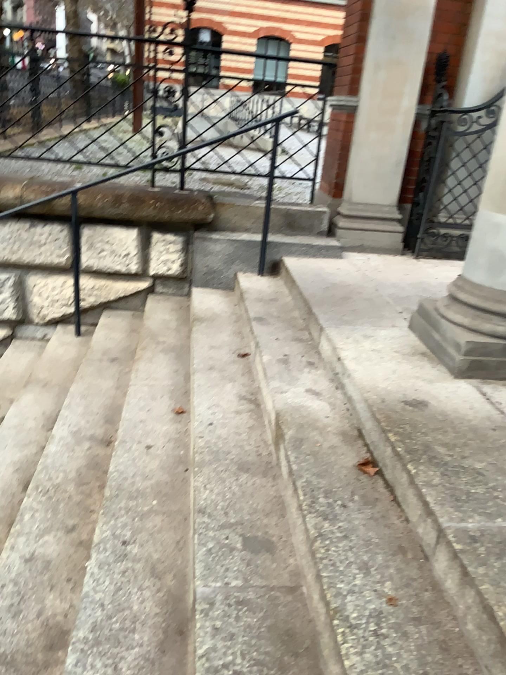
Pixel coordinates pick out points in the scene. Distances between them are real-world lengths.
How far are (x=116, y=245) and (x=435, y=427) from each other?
116 inches

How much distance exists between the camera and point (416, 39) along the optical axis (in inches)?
156

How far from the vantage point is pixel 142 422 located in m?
2.59

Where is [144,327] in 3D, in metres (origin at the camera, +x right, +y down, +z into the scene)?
(-0.72, -0.02, 3.76)

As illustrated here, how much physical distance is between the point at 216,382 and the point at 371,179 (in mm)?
2381

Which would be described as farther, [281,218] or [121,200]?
[281,218]

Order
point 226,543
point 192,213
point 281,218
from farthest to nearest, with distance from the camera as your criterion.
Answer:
point 281,218 → point 192,213 → point 226,543

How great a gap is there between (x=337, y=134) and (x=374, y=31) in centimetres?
75

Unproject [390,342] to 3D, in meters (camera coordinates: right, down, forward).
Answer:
(0.66, 0.06, 2.68)

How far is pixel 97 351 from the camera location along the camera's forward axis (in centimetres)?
368

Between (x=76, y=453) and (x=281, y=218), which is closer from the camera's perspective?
(x=76, y=453)

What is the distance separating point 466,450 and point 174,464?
3.76ft

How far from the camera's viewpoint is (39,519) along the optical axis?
2.20m

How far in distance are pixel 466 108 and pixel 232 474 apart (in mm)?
3477

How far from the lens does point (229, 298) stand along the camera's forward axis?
12.9ft

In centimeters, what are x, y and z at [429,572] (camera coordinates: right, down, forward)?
(48, 66, 151)

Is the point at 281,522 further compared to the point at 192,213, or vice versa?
the point at 192,213

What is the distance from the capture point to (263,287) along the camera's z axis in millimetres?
3723

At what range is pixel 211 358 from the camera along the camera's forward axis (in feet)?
9.81

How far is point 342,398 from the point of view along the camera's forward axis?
241 centimetres

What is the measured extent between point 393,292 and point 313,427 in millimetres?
1560

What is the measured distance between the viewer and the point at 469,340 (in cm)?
238

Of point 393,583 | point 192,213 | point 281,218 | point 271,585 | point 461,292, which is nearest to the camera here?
point 393,583
